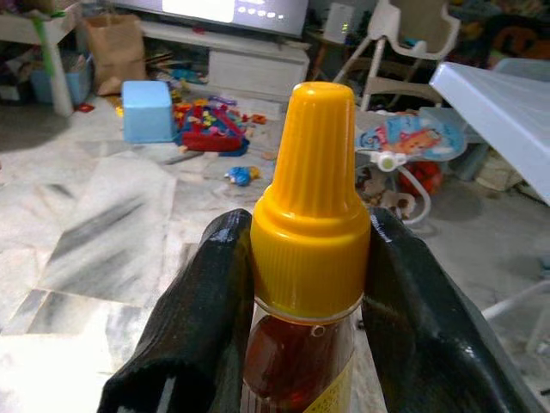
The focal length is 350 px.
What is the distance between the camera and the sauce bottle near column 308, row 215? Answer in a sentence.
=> The depth of the sauce bottle near column 308, row 215 is 2.8 in.
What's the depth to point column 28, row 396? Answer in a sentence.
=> In this image, the depth of point column 28, row 396 is roughly 30.0 in.
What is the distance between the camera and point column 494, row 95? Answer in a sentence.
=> The depth at point column 494, row 95 is 22.2 in.
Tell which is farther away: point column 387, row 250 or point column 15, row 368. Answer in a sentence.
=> Between point column 387, row 250 and point column 15, row 368, the one lying at greater depth is point column 15, row 368.
